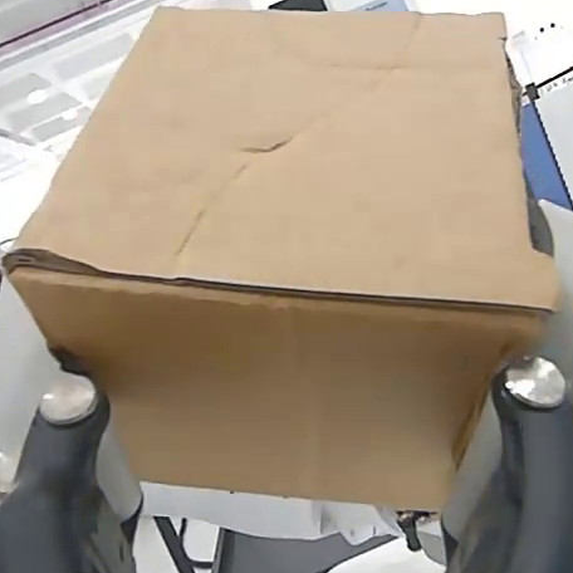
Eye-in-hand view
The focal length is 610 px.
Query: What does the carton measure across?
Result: 8 cm
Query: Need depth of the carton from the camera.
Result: 9 cm
